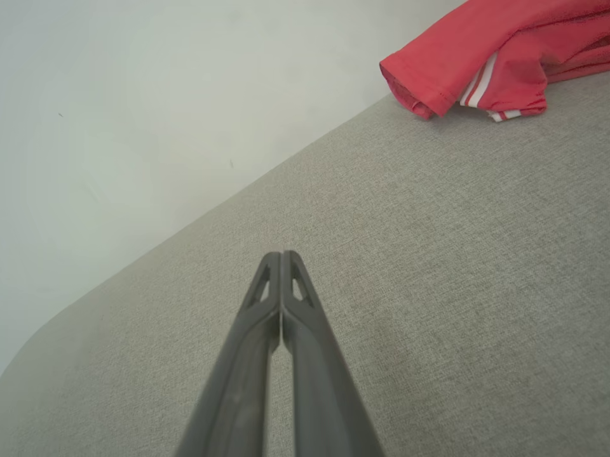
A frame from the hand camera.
Query: How far back from the lens is pixel 432,390 (inches)?
Result: 5.8 in
Query: Estimate how far from the lens pixel 209,42 is. In inches, please.
Result: 20.4 in
Query: In this picture, how far from the camera is pixel 370,59 (inches)?
Result: 21.9 in
Query: What is the depth value of pixel 467,379 (inches)?
Result: 5.7 in
Query: What's the 3D distance pixel 467,379 to pixel 432,390 (inches)?
Result: 0.7 in
